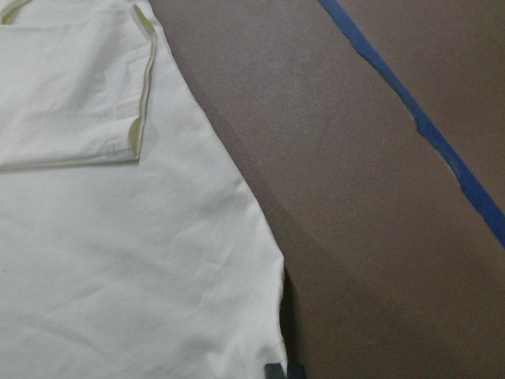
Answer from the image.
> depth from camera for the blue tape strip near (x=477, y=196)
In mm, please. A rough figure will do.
194mm
